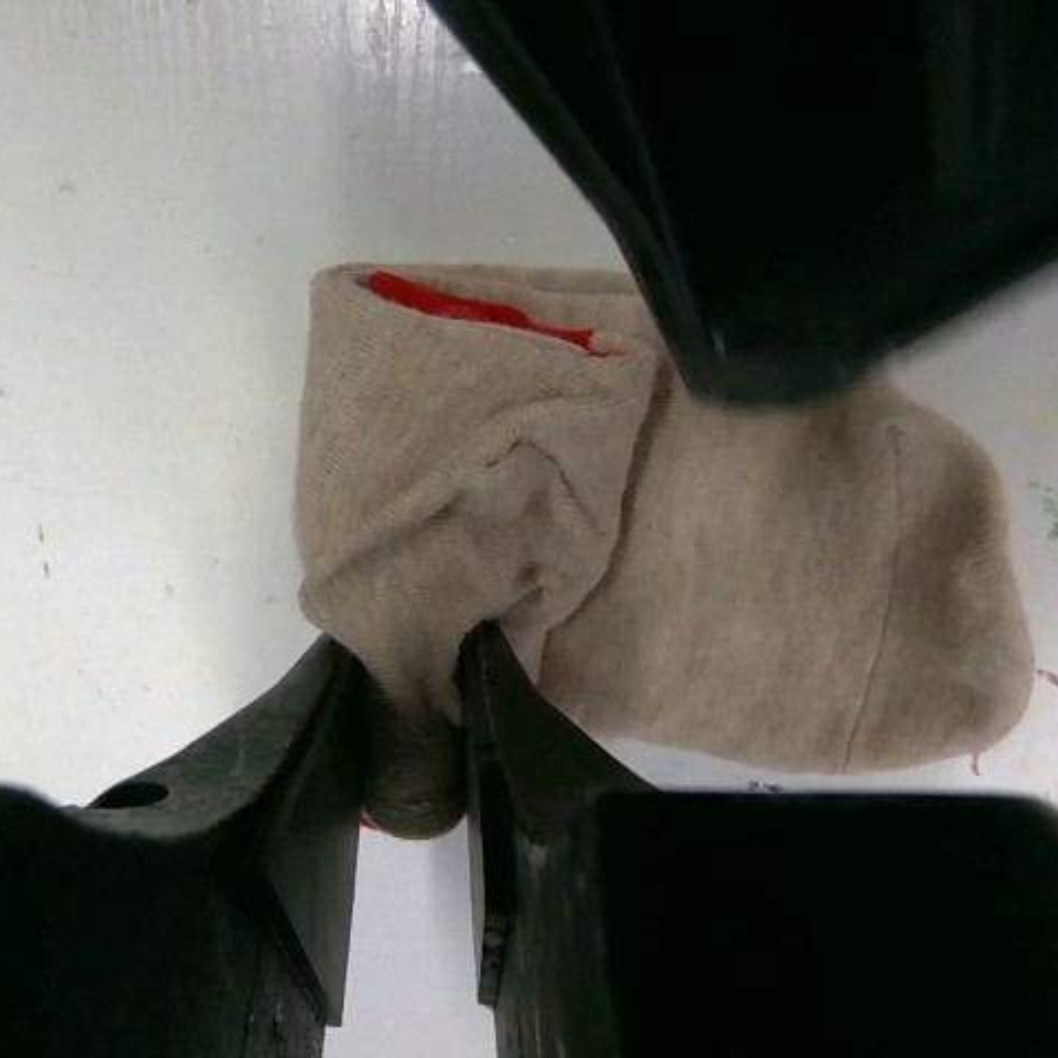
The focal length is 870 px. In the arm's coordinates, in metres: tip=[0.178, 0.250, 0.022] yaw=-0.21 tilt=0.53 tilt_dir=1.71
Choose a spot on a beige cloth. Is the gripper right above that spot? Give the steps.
Beige cloth: at (805, 607)
Where the gripper would land: (416, 632)
Gap right in the image ≈ 0.062 m
Gap up in the image ≈ 0.010 m
Image right, in the arm's axes = (cos(yaw), sin(yaw)) = (cos(-0.21), sin(-0.21)) = (0.978, -0.208)
Image up, in the arm's axes = (-sin(yaw), cos(yaw)) = (0.208, 0.978)
Move = gap right × image right + gap up × image up = 0.062 × (0.978, -0.208) + 0.010 × (0.208, 0.978) = (0.063, -0.003) m
Goal = tip + move = (0.178, 0.250) + (0.063, -0.003) = (0.241, 0.247) m
Length of the move = √(0.063² + (-0.003)²) = 0.063 m
Lined up (within 0.02 m)? 0.063 ≥ 0.02, so no
